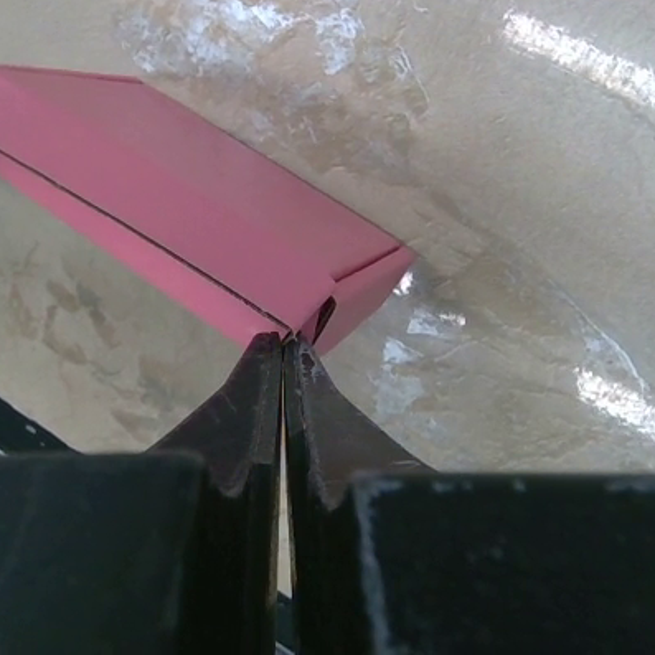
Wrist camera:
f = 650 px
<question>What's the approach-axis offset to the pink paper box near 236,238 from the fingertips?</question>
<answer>About 22 mm along the axis.</answer>
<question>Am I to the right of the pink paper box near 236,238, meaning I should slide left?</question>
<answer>Yes.</answer>
